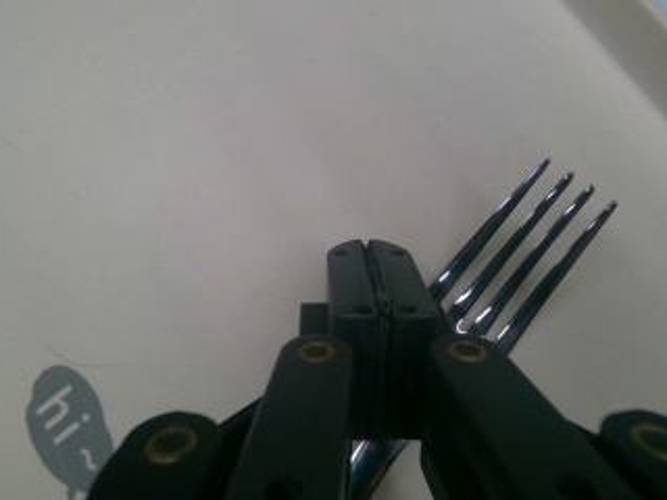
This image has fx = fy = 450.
**Work out how far the tray at pixel [92, 157] is from the spot at pixel [661, 142].
A. 6 in B. 3 in C. 11 in**
A.

**In this picture, how far from the camera is the tray at pixel [92, 157]?
A. 5 in B. 2 in C. 11 in D. 24 in**
A.

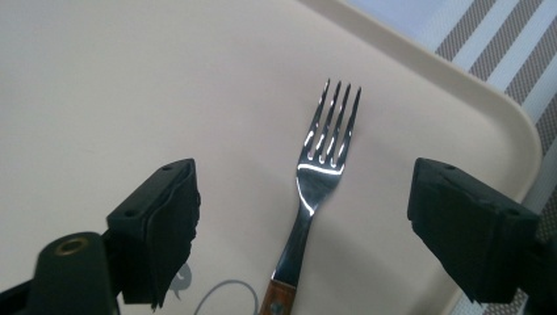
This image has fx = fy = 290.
**Work out how far the fork at pixel [321, 163] is from the spot at pixel [183, 206]. Measure in inches. No need to be exact.**
4 in.

**In this picture, how far from the camera is the spot at pixel [315, 265]?
A. 11 in B. 3 in C. 6 in**
C.

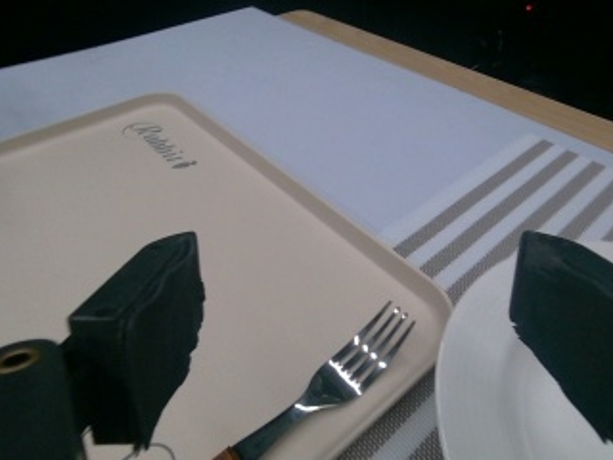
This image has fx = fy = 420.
**Work out how far the spot at pixel [543, 424] is from the fork at pixel [336, 378].
A. 2 in B. 4 in C. 1 in**
B.

**In this picture, how far from the camera is the fork at pixel [336, 378]?
A. 5 in B. 2 in C. 3 in D. 8 in**
D.

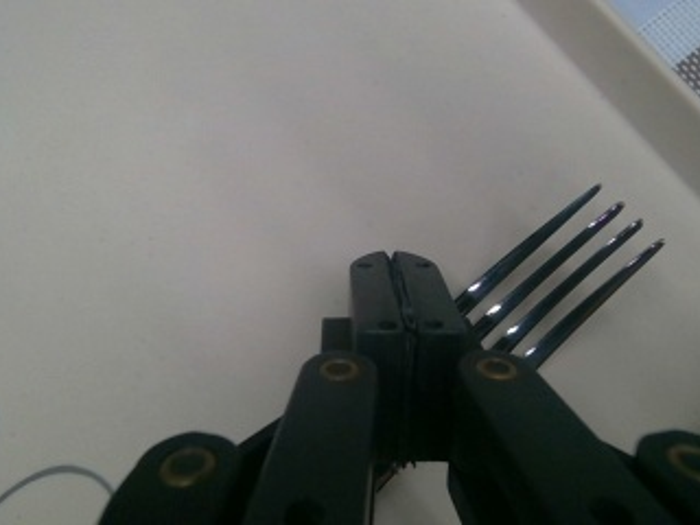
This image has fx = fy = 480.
**Work out how far the spot at pixel [449, 211] is from the spot at pixel [228, 263].
A. 4 in B. 2 in**
B.

**In this picture, how far from the camera is the spot at pixel [228, 263]?
A. 3 in B. 5 in**
B.

